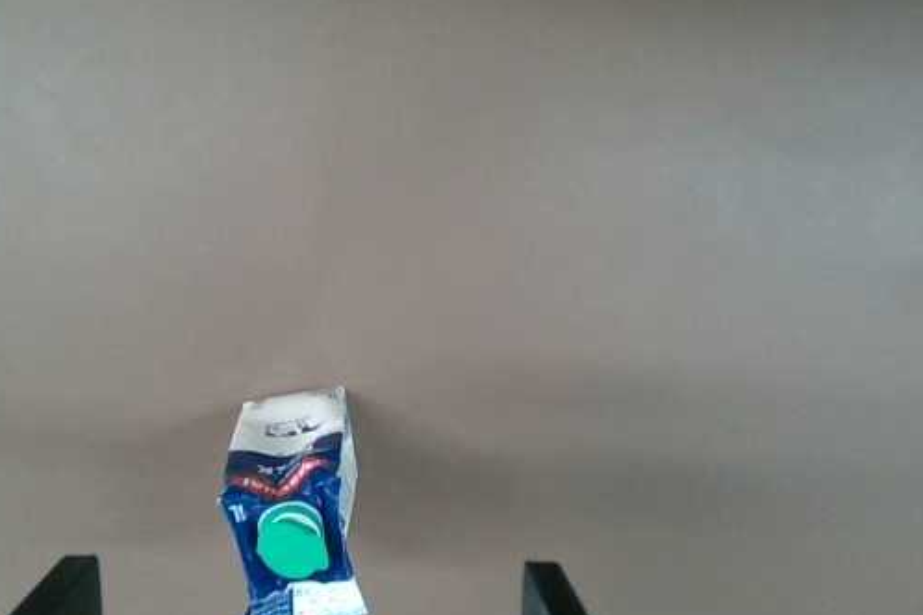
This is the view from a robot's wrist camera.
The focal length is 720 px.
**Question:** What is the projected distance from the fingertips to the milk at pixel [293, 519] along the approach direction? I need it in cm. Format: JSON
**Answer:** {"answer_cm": 16.8}

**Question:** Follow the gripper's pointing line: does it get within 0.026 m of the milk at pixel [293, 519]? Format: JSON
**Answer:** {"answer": false}

